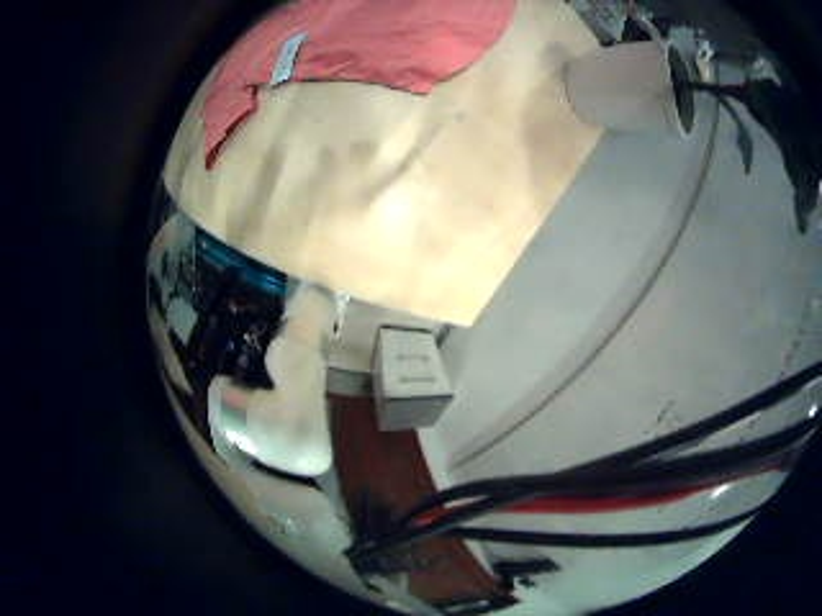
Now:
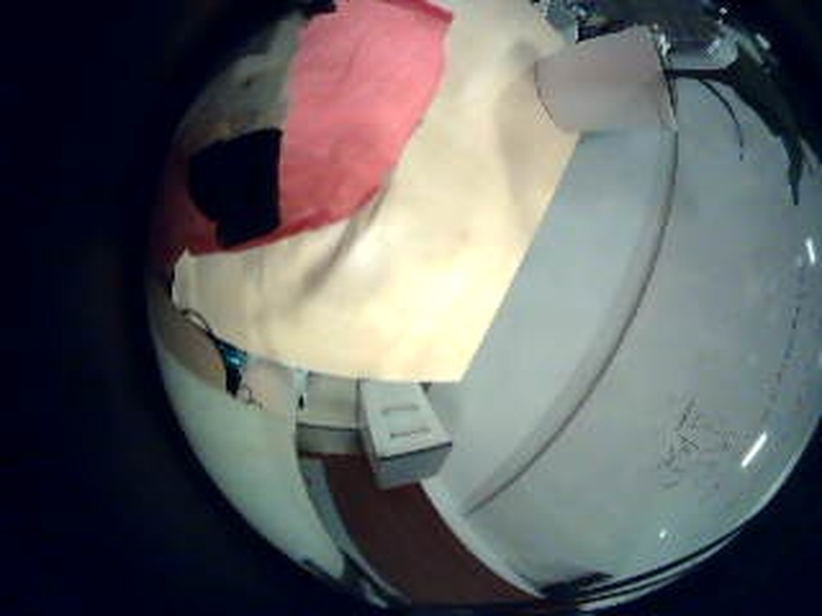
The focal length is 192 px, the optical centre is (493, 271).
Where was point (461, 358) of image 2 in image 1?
[470, 308]
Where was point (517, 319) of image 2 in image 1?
[529, 292]
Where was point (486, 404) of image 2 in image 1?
[488, 365]
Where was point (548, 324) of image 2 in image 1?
[556, 301]
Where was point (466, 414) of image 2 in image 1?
[469, 372]
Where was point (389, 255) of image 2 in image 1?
[426, 216]
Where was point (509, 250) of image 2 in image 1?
[523, 225]
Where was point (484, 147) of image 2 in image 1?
[509, 138]
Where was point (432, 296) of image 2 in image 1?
[455, 252]
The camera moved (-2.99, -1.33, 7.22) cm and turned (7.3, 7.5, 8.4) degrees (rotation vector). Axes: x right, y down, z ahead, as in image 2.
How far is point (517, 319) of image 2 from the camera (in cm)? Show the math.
Same point in image 1: (529, 292)
Lens distortion: small
Without the rotation = (529, 292) rotated by (-7.3, -7.5, -8.4) degrees = (508, 313)
Shift in x = 508 − 517 = -9 px, too small to triangulate
Depth ≈ 82.8 cm
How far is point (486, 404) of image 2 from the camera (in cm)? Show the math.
Same point in image 1: (488, 365)
Lens distortion: too large to triangulate
Depth ≈ 79.2 cm
